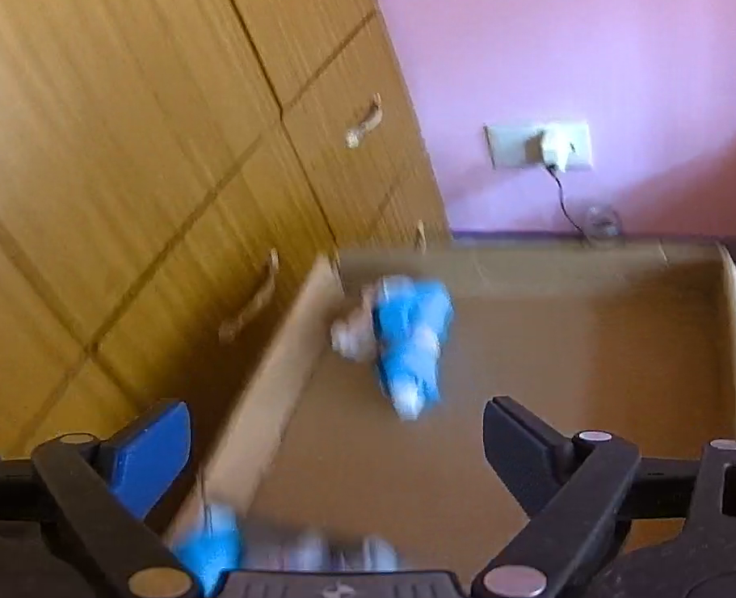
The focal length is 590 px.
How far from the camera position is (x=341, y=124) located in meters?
0.76

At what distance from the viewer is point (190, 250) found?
1.753 feet

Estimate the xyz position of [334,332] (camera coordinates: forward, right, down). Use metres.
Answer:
(0.452, -0.025, 0.025)

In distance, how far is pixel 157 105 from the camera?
0.48 m

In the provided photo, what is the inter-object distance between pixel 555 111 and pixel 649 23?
0.21 metres

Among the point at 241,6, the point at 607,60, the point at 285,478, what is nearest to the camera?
the point at 285,478

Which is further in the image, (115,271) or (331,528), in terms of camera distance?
(115,271)

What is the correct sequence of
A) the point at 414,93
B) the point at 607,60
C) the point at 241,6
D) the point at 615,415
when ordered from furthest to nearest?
the point at 414,93
the point at 607,60
the point at 241,6
the point at 615,415

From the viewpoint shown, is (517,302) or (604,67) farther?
(604,67)

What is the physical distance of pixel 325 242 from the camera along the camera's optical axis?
742mm

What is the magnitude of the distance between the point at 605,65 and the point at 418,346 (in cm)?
61.8

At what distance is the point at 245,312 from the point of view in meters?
0.60

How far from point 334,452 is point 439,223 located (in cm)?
73.6

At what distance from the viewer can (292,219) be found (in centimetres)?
67.5

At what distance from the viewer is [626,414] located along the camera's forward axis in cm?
34.9

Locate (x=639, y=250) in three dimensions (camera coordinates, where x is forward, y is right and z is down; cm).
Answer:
(39.3, 19.1, -3.2)

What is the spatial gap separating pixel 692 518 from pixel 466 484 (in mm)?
300

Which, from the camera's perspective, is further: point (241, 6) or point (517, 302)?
point (241, 6)

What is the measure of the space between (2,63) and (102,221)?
0.15 meters

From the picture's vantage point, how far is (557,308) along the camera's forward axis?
0.42 metres

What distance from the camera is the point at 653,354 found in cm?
37.1

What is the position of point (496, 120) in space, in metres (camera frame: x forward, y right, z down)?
(0.926, 0.208, -0.283)

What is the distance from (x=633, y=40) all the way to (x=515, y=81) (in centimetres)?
20.0
